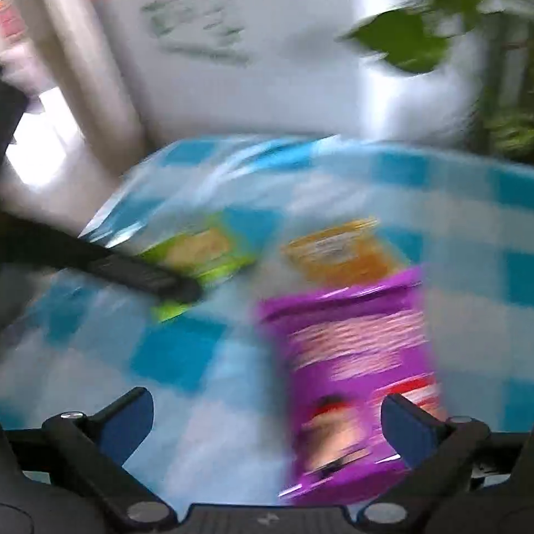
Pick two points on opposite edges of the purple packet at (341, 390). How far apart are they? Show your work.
Actual span: about 7.4 cm
Edges: (286, 397), (436, 380)
Apparent span = sqrt((436 - 286)^2 + (397 - 380)^2) = 151 px
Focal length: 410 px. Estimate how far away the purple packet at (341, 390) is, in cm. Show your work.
Depth = focal length * actual span / apparent span = 410 * 7.4 / 151 = 20.1 cm
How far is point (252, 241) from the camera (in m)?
0.303
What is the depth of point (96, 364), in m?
0.255
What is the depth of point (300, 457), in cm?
17.7
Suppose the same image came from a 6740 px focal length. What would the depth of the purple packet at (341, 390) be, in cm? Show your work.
Depth = focal length * actual span / apparent span = 6740 * 7.4 / 151 = 330.3 cm
